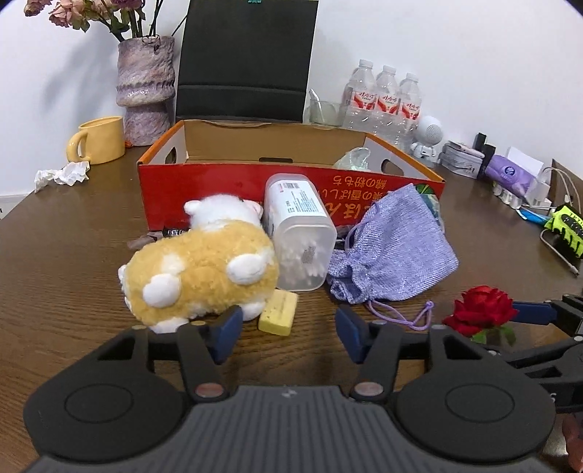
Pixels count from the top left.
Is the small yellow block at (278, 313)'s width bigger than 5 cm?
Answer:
Nope
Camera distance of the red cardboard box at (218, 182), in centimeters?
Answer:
24 cm, roughly.
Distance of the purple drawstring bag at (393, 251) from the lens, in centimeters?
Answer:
Looks like 23 cm.
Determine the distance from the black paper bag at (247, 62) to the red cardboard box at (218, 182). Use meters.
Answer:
Looks like 0.35 m.
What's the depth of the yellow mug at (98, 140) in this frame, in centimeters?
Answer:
The yellow mug at (98, 140) sits about 38 cm away.
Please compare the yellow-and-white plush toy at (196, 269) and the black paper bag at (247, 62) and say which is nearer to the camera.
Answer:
Pretty sure it's the yellow-and-white plush toy.
